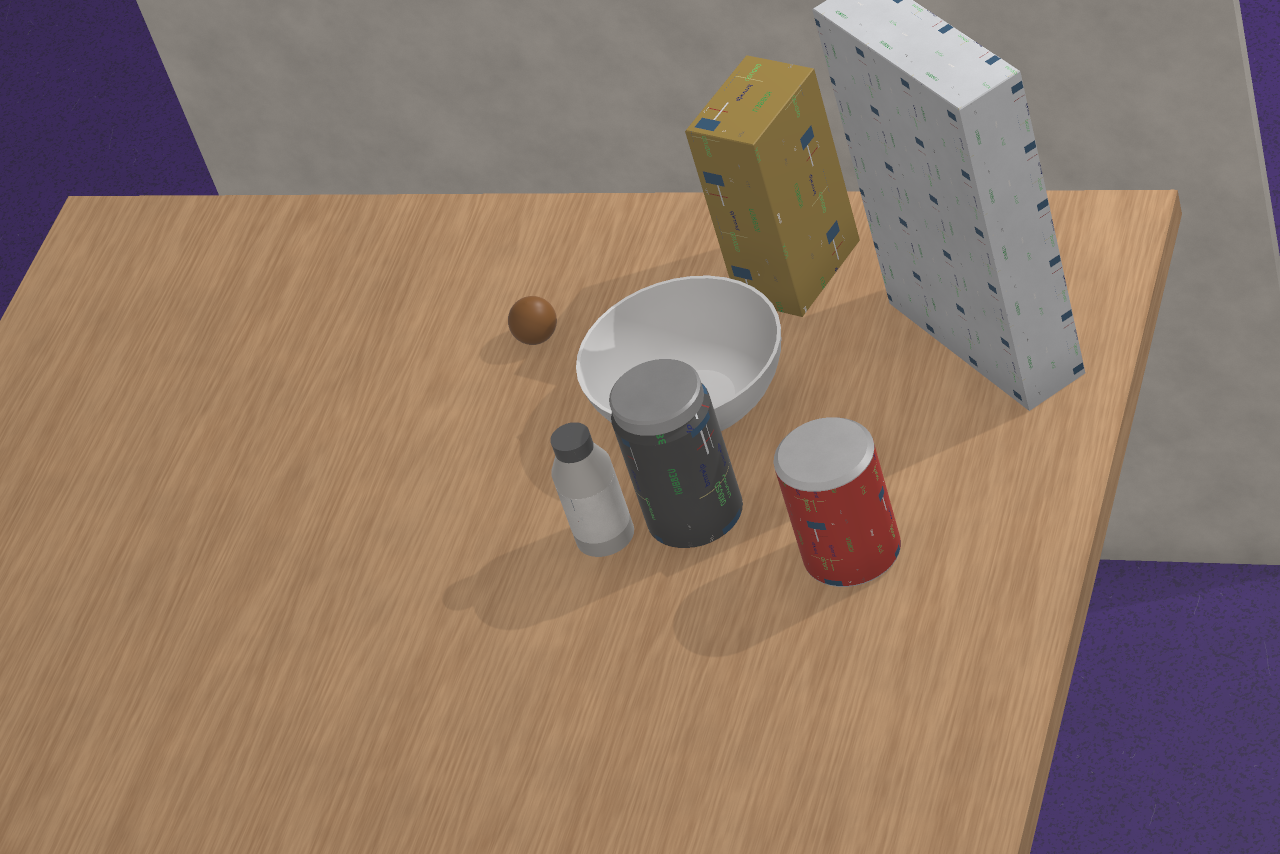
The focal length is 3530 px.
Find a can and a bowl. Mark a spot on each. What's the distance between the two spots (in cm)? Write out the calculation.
Can: at (837, 501), depth ≈ 252.4 cm
Bowl: at (689, 332), depth ≈ 280.3 cm
Offset in the image plane ≈ 16.4 cm
Depth offset = 280.3 − 252.4 = 27.9 cm
Total distance = √(offset in the image plane² + depth offset²) = √(16.4² + 27.9²) = 32.4 cm
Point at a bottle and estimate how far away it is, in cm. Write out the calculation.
Position in the image: (589, 492)
Edge pixels: (560, 499), (617, 479)
Size in the image = √((617 − 560)² + (499 − 479)²) = 60 px
Actual size ≈ 4.5 cm
Depth = focal length × actual size / size in the image = 3530 × 4.5 / 60 = 264.8 cm
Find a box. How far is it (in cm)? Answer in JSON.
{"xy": [953, 191], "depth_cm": 256.4}
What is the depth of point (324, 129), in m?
3.362
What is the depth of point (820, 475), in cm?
252.1
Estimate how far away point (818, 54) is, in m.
3.128
